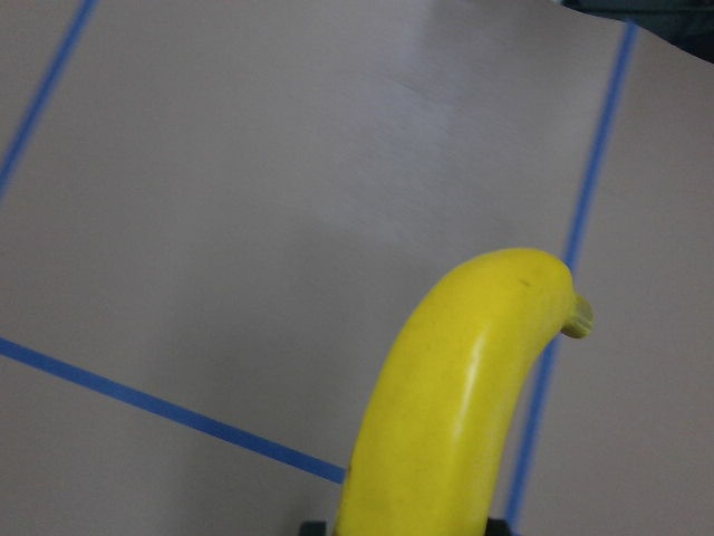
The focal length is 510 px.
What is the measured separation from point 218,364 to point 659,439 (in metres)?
0.32

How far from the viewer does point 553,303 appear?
15.2cm

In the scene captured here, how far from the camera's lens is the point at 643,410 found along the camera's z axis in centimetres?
37.2

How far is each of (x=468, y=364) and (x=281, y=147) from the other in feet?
0.94

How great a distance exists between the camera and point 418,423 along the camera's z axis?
11.9 cm

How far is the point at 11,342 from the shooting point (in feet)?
1.10

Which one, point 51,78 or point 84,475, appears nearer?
point 84,475

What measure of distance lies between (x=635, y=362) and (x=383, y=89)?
27.6cm

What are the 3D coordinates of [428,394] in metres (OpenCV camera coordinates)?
(0.017, 0.030, 0.122)

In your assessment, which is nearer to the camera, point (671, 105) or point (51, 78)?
point (51, 78)

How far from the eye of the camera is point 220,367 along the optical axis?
346mm

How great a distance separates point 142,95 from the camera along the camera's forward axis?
372 mm

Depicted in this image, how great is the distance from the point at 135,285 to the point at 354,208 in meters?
0.16

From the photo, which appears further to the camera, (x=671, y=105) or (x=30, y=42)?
(x=671, y=105)

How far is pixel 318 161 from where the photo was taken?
1.242ft

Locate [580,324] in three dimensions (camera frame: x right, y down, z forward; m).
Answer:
(0.081, 0.021, 0.187)

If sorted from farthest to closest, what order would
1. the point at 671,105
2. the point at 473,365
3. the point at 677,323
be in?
the point at 671,105, the point at 677,323, the point at 473,365

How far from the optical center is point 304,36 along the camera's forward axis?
15.52 inches

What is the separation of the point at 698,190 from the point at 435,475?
40.4cm

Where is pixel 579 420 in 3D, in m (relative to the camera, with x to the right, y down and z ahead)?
(0.158, 0.109, 0.365)

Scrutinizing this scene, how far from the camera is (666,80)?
423 millimetres

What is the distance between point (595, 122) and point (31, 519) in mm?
485

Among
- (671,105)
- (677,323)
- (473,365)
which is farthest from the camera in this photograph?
(671,105)
